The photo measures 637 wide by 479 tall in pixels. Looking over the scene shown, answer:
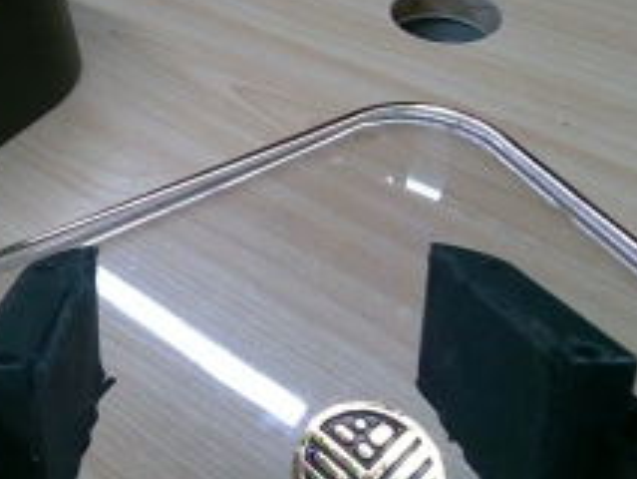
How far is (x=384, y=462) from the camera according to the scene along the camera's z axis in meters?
0.14

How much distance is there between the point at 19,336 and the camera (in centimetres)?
7.0

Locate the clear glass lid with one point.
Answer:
(291, 246)

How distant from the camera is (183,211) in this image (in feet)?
0.75

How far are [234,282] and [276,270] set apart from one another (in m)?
0.01

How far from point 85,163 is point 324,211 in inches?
3.71

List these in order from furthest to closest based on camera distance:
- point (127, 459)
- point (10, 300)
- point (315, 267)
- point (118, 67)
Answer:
1. point (118, 67)
2. point (315, 267)
3. point (127, 459)
4. point (10, 300)

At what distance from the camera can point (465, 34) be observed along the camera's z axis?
12.48 inches

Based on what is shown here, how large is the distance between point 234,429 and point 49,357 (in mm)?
116

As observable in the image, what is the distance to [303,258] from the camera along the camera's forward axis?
220mm

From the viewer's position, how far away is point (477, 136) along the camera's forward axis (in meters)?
0.26

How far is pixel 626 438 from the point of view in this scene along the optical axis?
77mm

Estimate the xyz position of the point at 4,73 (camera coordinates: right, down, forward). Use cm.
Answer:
(-11.8, -6.3, 23.0)

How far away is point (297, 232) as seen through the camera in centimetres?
22.7

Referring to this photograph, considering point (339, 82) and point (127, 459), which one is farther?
point (339, 82)

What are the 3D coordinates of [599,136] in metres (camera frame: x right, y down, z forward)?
(0.105, -0.039, 0.270)

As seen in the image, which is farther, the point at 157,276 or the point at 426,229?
the point at 426,229

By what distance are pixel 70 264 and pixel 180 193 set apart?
0.15m
